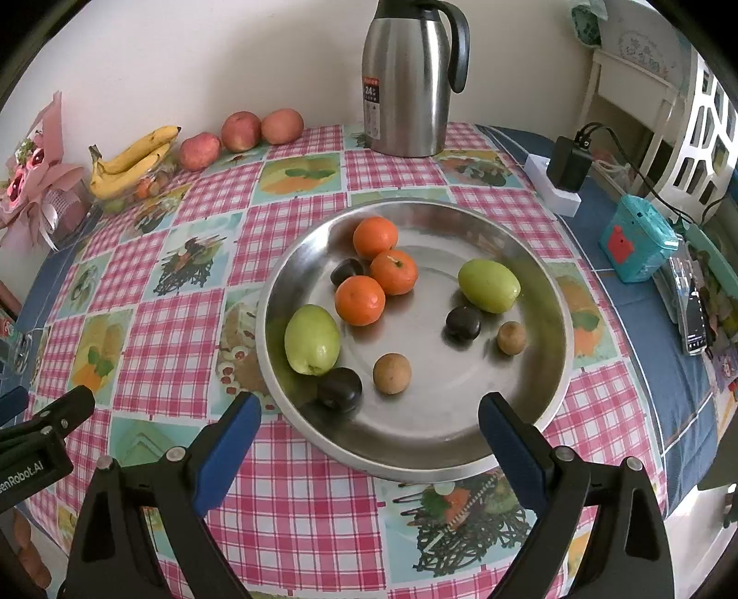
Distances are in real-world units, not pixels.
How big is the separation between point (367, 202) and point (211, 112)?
42.4 centimetres

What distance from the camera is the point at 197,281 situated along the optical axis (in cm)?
25.2

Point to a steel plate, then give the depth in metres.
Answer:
(549, 295), 0.194 metres

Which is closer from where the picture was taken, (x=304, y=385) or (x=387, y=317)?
(x=304, y=385)

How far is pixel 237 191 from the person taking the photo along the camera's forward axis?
1.073ft

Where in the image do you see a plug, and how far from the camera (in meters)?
[561,184], 0.270 meters

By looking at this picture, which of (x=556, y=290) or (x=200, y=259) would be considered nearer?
(x=556, y=290)

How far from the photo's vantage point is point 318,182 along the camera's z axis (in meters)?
0.32

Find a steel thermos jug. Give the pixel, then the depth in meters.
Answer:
(406,79), 0.261 meters

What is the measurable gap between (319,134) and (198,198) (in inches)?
9.33

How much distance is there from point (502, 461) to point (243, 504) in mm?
166

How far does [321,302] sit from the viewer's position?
22.9cm

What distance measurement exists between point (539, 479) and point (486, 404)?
42mm

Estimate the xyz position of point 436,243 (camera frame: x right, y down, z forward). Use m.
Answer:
(0.064, -0.070, 0.256)

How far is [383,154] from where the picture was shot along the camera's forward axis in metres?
0.37

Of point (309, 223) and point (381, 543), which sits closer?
point (381, 543)

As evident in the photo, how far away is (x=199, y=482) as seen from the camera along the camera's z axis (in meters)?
0.06

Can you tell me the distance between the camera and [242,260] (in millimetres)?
263

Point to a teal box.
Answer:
(639, 244)

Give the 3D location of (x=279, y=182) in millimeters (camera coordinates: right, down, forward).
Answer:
(-117, -177, 329)

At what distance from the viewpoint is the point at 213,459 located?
66 millimetres
